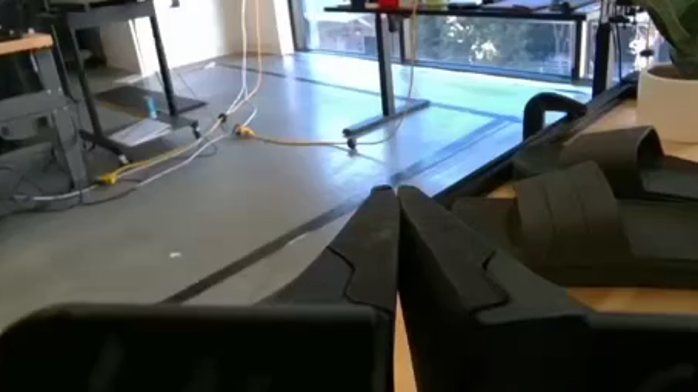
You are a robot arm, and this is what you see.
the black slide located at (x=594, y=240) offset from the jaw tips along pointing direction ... 8.1 inches
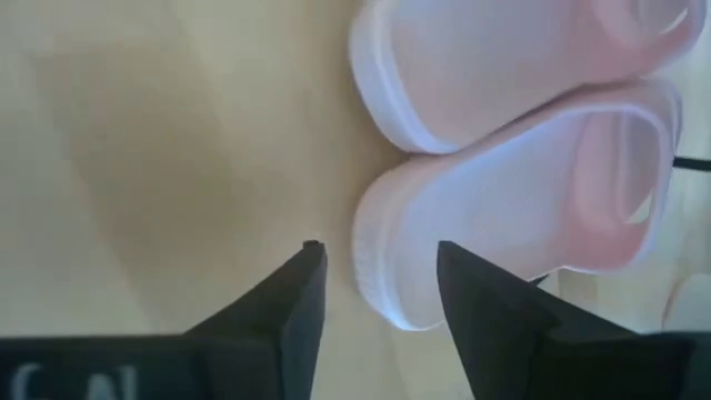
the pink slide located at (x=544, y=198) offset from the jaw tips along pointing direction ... 4.2 inches
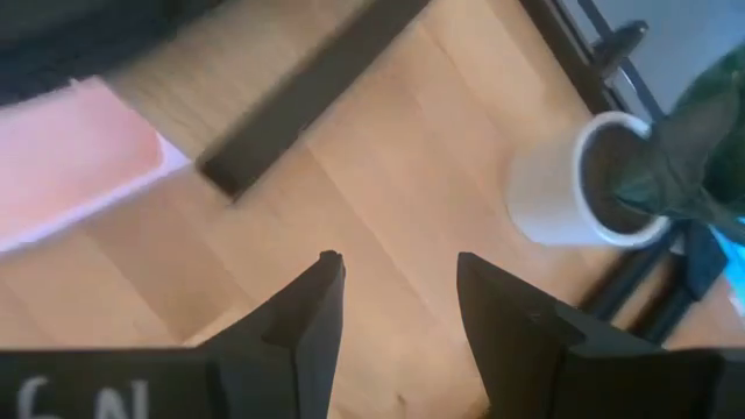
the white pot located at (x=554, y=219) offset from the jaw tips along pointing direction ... 6.8 inches
